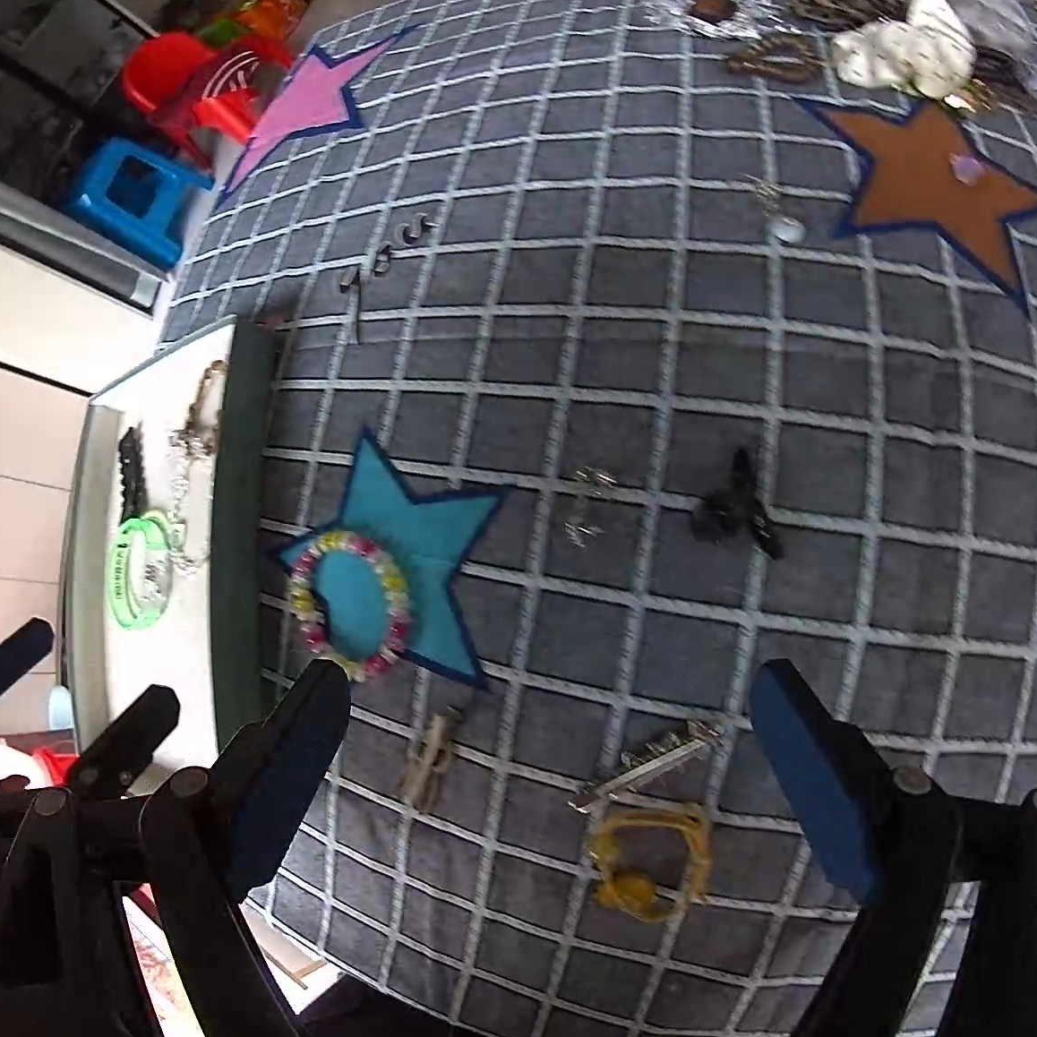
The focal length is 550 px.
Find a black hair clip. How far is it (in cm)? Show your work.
Position in the image: (732, 508)
Opposite edges: (690, 529), (761, 503)
Apparent span = sqrt((761 - 690)^2 + (529 - 503)^2) = 76 px
Physical span ≈ 2.9 cm
Distance from the camera = focal length * physical span / apparent span = 550 * 2.9 / 76 = 21.0 cm
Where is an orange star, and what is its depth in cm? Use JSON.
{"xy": [927, 176], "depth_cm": 18.6}
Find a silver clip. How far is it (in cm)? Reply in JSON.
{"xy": [668, 750], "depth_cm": 19.1}
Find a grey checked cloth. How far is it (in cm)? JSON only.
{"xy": [1016, 577], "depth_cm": 15.9}
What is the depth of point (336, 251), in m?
0.289
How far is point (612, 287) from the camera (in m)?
0.228
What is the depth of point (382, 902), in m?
0.222
